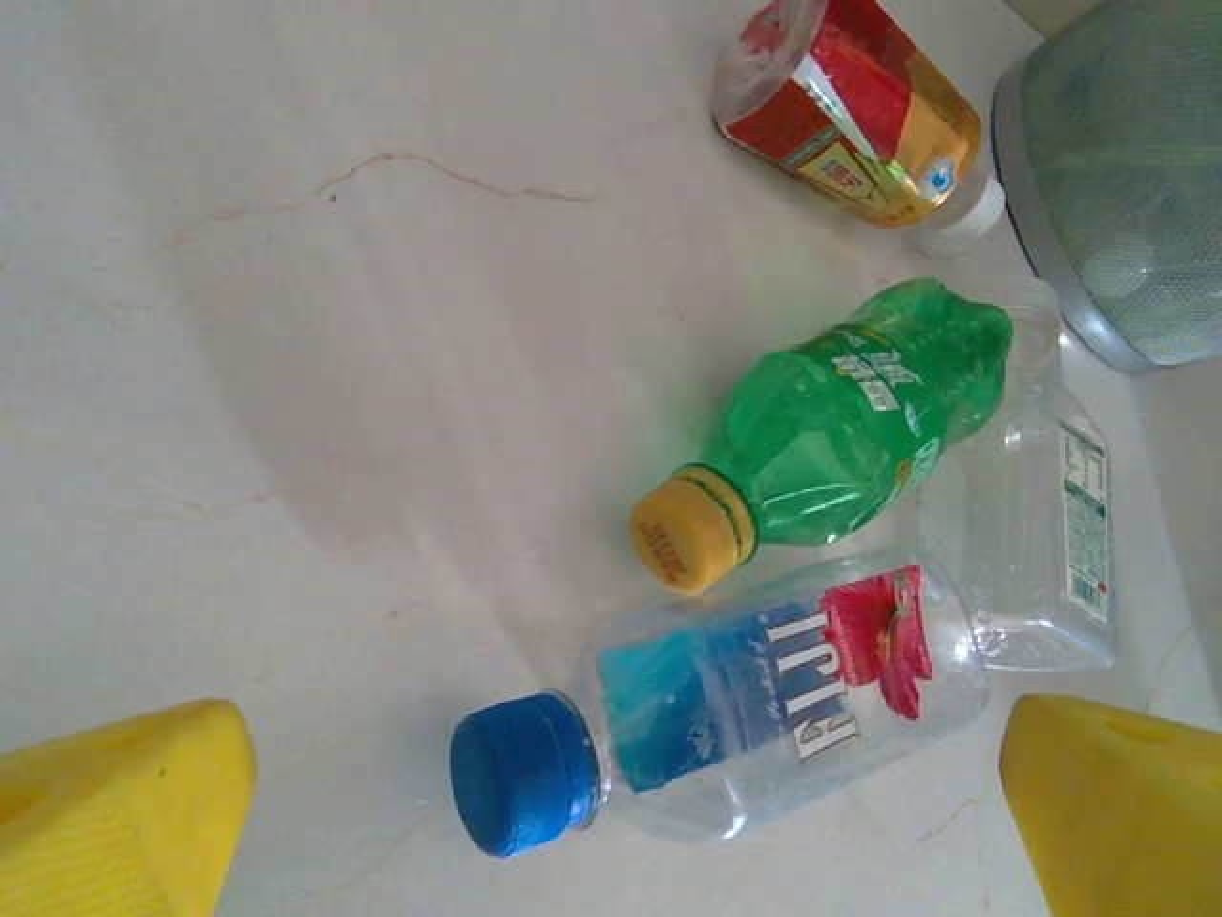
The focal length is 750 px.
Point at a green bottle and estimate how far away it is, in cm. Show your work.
Pixel: (837, 421)
Opposite edges: (763, 360), (881, 510)
Size in the image = √((881 − 763)² + (510 − 360)²) = 191 px
True size ≈ 5.6 cm
Distance from the camera = focal length × true size / size in the image = 750 × 5.6 / 191 = 22.0 cm
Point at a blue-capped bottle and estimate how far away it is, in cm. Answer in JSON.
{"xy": [711, 715], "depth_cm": 16.7}
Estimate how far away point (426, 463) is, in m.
0.20
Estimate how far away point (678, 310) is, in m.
0.26
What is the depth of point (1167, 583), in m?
0.42
